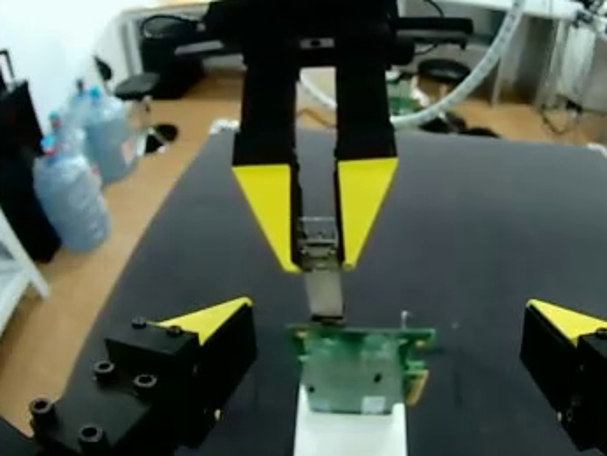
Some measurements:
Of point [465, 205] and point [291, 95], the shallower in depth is point [291, 95].
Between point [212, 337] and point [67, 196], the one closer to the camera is point [212, 337].
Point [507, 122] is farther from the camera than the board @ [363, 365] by 1.844 m.
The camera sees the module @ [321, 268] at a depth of 0.159 m.
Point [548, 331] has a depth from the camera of 0.082 m.
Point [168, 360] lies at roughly 0.075 m from the camera.
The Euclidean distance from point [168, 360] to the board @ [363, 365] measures 0.129 m.
